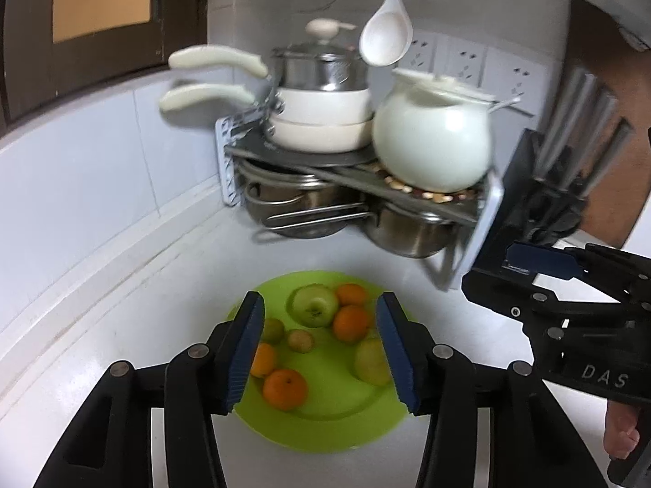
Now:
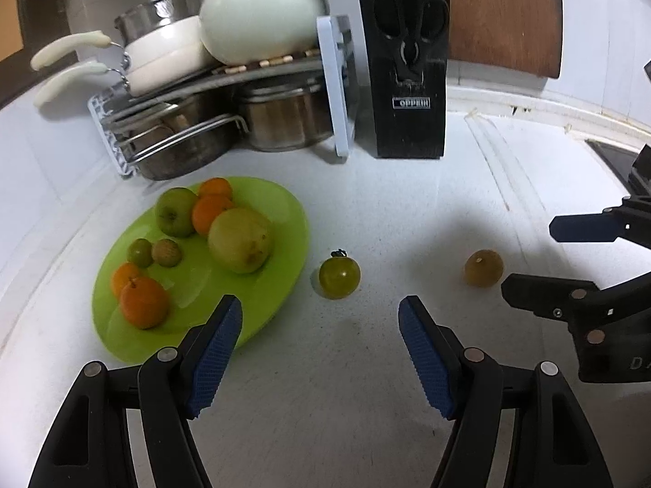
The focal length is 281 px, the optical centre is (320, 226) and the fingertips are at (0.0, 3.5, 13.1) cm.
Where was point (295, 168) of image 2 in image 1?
[407, 280]
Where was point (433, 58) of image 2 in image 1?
[548, 240]
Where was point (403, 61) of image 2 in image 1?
[529, 237]
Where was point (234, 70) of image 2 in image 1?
[397, 187]
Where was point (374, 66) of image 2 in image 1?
[504, 230]
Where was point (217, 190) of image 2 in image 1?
[356, 299]
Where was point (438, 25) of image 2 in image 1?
[568, 226]
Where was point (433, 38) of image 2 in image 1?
[559, 233]
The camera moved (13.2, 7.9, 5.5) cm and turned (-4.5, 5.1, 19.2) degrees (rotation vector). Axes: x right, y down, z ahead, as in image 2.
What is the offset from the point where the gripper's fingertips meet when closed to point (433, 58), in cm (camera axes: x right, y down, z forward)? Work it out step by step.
Match in image 1: (548, 240)
Lens distortion: too large to triangulate
Depth ~ 23.2 cm
Right of the camera ~ 11.5 cm
Down from the camera ~ -17.2 cm
Offset = (right, down, depth) - fingertips = (11.5, -17.2, 23.2) - (0.0, 3.5, 13.1) = (11.5, -20.7, 10.1) cm
Would the fingertips close on that exact spot? no
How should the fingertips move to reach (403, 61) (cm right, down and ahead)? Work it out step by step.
Match in image 1: (529, 237)
Lens distortion: too large to triangulate
Depth ~ 24.1 cm
Right of the camera ~ 8.5 cm
Down from the camera ~ -16.9 cm
Offset = (right, down, depth) - fingertips = (8.5, -16.9, 24.1) - (0.0, 3.5, 13.1) = (8.5, -20.4, 11.0) cm
Would the fingertips close on that exact spot? no
